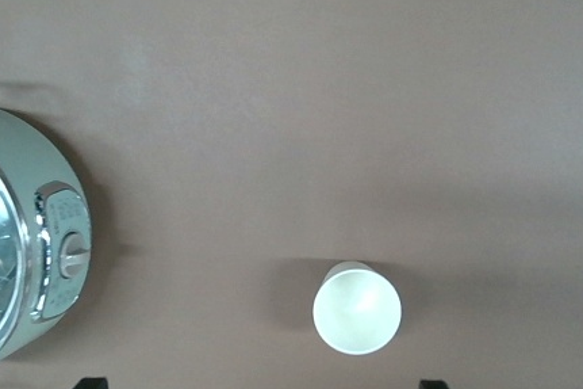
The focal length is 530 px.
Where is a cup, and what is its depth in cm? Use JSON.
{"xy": [359, 308], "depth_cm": 47.4}
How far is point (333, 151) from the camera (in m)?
0.526
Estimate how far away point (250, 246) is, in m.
0.540
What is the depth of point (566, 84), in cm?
51.2
